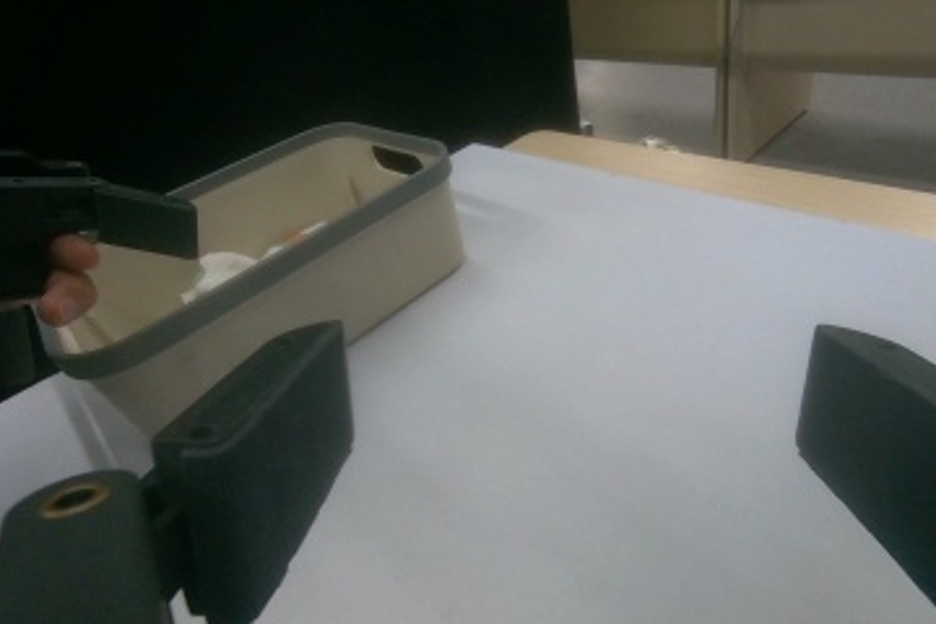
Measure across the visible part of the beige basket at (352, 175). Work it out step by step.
Physical span ~ 24.2 cm
Edge pixels: (57, 361), (448, 179)
Span in the image = sqrt((448 - 57)**2 + (361 - 179)**2) = 431 px
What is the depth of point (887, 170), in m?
1.683
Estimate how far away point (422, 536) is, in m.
0.263
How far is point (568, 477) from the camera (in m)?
0.273
